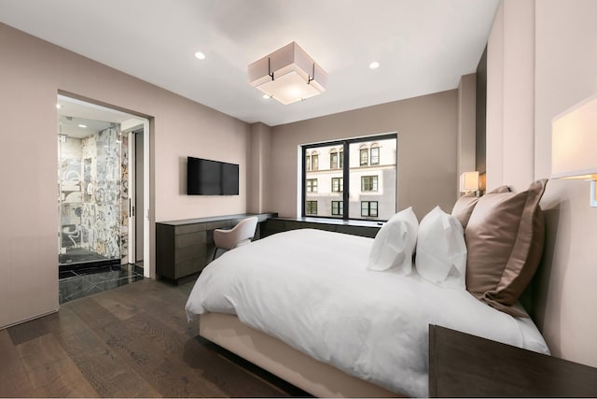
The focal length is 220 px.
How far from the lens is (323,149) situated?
15.2 ft

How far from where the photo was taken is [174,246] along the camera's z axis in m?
2.85

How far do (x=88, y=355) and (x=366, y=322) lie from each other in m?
2.00

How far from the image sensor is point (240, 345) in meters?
1.50

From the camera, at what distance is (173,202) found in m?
3.31

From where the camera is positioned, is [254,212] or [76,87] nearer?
[76,87]

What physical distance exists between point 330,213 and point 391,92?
241 cm

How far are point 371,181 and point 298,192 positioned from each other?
1488 mm

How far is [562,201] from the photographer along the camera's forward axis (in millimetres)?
927

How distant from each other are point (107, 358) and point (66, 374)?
203mm

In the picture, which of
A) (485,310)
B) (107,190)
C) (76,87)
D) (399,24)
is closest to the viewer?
(485,310)

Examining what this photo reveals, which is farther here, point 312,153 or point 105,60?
point 312,153

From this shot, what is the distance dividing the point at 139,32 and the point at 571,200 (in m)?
3.19

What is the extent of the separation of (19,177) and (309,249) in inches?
106

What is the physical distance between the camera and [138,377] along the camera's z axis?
1.42 m

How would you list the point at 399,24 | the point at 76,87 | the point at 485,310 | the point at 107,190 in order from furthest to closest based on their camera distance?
the point at 107,190 → the point at 76,87 → the point at 399,24 → the point at 485,310

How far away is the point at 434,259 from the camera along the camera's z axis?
121cm

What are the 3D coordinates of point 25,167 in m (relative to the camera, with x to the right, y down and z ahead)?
(-2.50, -0.29, 2.04)

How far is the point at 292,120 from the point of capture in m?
4.45

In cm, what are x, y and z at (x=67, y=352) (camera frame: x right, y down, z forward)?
(-170, 112, 164)

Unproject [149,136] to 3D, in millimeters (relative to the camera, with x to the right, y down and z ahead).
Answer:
(-2059, -865, 3084)

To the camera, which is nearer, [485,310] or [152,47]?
[485,310]

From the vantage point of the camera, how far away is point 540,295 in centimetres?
104
